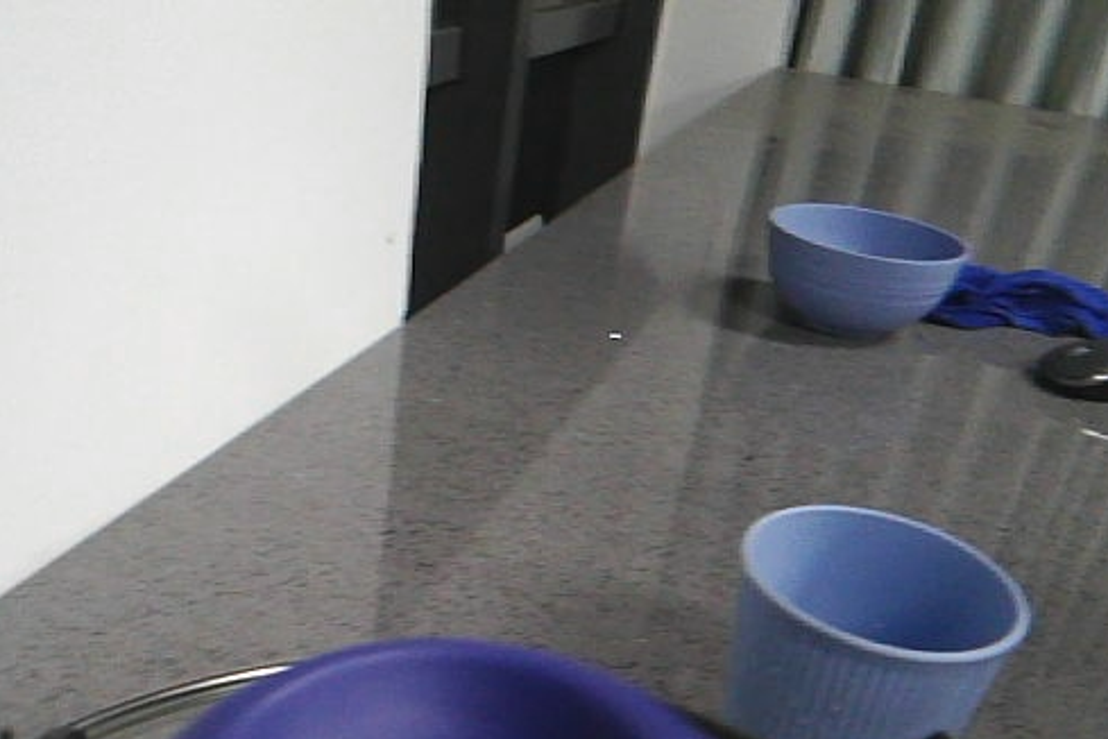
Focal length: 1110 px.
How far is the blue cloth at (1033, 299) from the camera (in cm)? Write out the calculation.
True size ~ 5.2 cm
Endpoints: (1031, 330), (1036, 269)
Size in pixels = sqrt((1036 - 1031)**2 + (330 - 269)**2) = 61 px
Depth = focal length * true size / size in pixels = 1110 * 5.2 / 61 = 94.6 cm
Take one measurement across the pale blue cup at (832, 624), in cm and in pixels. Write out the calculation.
True size ~ 7.4 cm
Endpoints: (746, 576), (975, 704)
Size in pixels = sqrt((975 - 746)**2 + (704 - 576)**2) = 262 px
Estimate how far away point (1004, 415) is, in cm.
73.9
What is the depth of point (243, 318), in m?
0.563
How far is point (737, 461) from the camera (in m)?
0.635
